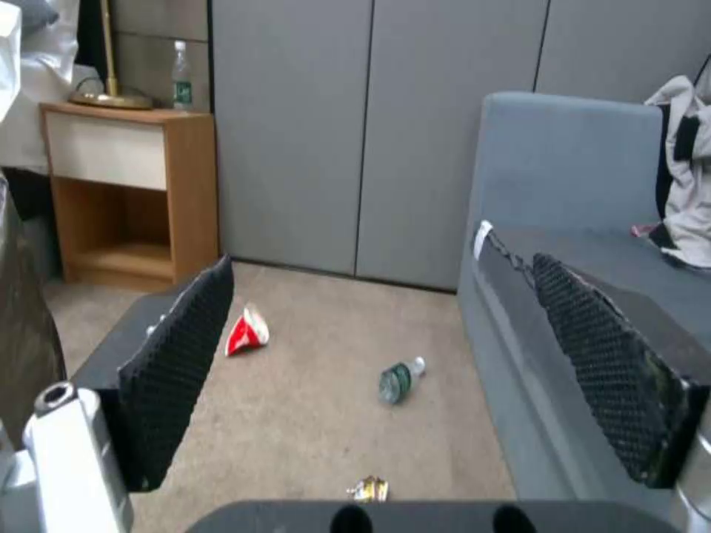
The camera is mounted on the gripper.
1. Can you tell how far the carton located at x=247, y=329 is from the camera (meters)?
0.96 metres
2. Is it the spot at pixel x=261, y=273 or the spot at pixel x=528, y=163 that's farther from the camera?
the spot at pixel x=261, y=273
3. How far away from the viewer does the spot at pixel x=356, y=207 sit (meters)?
1.35 metres
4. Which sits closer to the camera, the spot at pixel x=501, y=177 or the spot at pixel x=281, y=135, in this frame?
the spot at pixel x=501, y=177
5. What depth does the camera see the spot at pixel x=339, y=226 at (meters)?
1.37 metres
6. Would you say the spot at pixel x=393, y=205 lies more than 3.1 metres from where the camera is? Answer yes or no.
no
